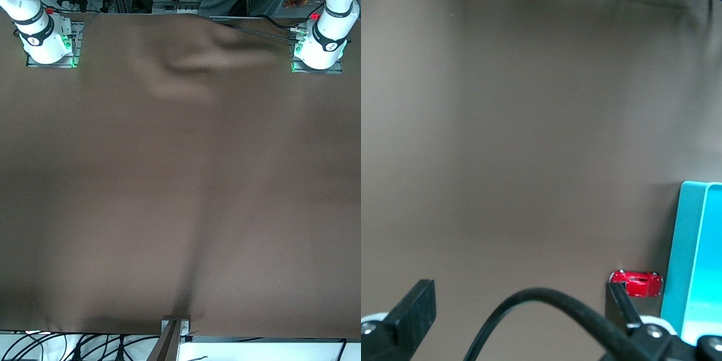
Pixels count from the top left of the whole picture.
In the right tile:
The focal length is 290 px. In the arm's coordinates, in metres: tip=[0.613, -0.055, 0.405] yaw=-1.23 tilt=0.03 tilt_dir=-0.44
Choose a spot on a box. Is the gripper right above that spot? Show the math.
Box: at (691, 256)
Going straight down, the gripper lands at: (529, 197)
Offset right in the picture ≈ 0.256 m
Offset up in the picture ≈ -0.091 m
Picture right, in the arm's axes = (cos(yaw), sin(yaw)) = (cos(-1.23), sin(-1.23)) = (0.334, -0.942)
Picture up, in the arm's axes = (-sin(yaw), cos(yaw)) = (0.942, 0.334)
Move = offset right * picture right + offset up * picture up = 0.256 * (0.334, -0.942) + (-0.091) * (0.942, 0.334) = (0.000, -0.272) m
New position = tip + move = (0.613, -0.055) + (0.000, -0.272) = (0.613, -0.327) m
Length of the move = sqrt(0.000^2 + (-0.272)^2) = 0.272 m
Lined up (within 0.02 m)? 0.272 >= 0.02, so no
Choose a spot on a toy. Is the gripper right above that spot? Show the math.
Toy: at (637, 284)
Going straight down, the gripper lands at: (529, 197)
Offset right in the picture ≈ 0.194 m
Offset up in the picture ≈ -0.164 m
Picture right, in the arm's axes = (cos(yaw), sin(yaw)) = (cos(-1.23), sin(-1.23)) = (0.334, -0.942)
Picture up, in the arm's axes = (-sin(yaw), cos(yaw)) = (0.942, 0.334)
Move = offset right * picture right + offset up * picture up = 0.194 * (0.334, -0.942) + (-0.164) * (0.942, 0.334) = (-0.090, -0.238) m
New position = tip + move = (0.613, -0.055) + (-0.090, -0.238) = (0.523, -0.293) m
Length of the move = sqrt((-0.090)^2 + (-0.238)^2) = 0.254 m
Lined up (within 0.02 m)? 0.254 >= 0.02, so no
